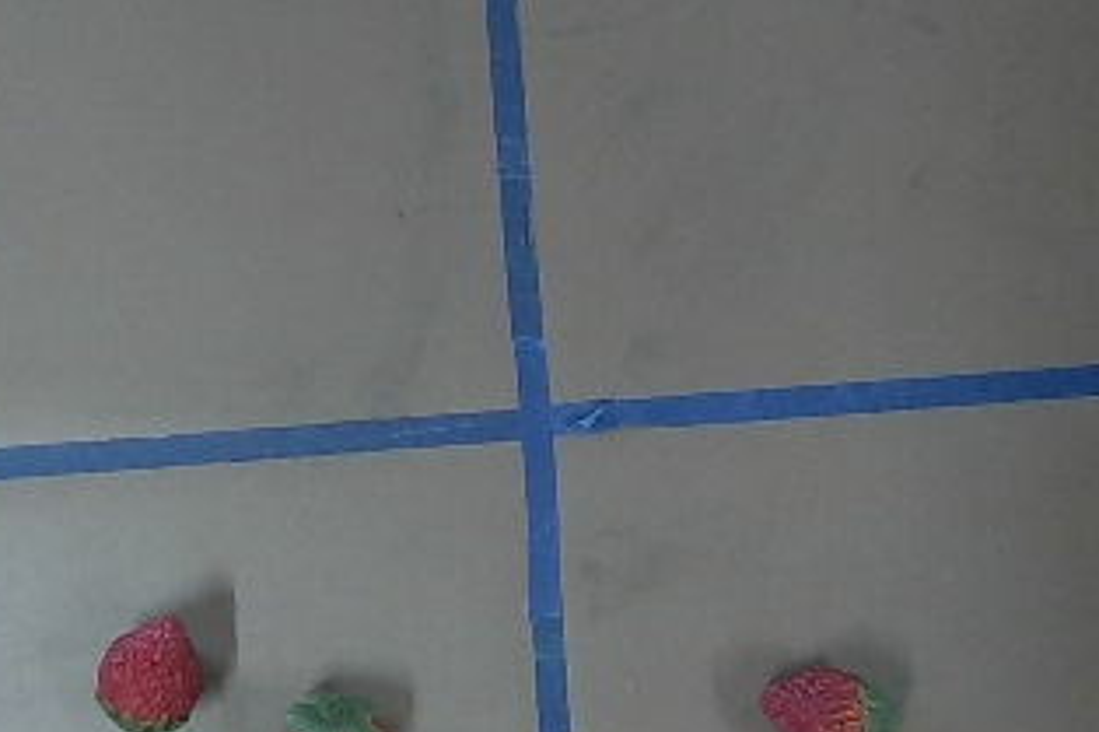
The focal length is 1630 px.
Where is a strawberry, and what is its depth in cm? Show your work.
Location: (148, 670)
Opposite edges: (101, 705), (198, 657)
Span in pixels = √((198 - 101)² + (705 - 657)²) = 108 px
Real span ≈ 3.2 cm
Distance from the camera = focal length · real span / span in pixels = 1630 · 3.2 / 108 = 48.3 cm
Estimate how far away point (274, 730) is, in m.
0.514
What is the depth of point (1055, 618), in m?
0.516
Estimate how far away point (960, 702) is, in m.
0.518
